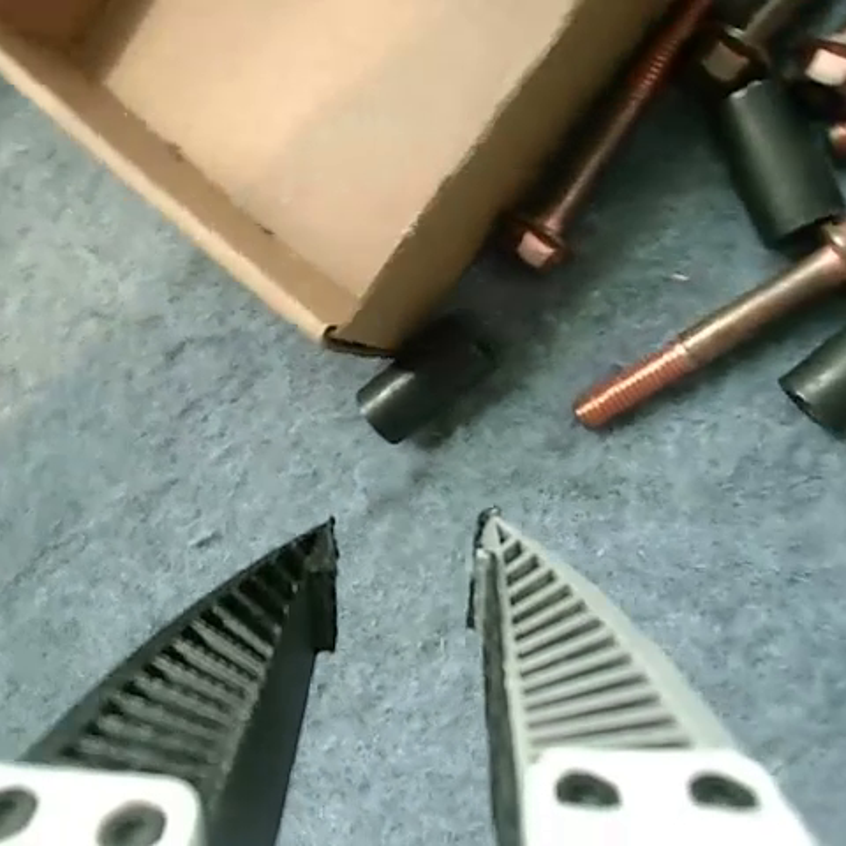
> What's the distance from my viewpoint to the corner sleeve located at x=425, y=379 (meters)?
Roughly 0.200 m from the viewpoint.
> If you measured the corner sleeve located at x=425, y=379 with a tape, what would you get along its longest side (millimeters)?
Roughly 35 mm at its longest.
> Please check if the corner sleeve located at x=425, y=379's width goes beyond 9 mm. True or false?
true
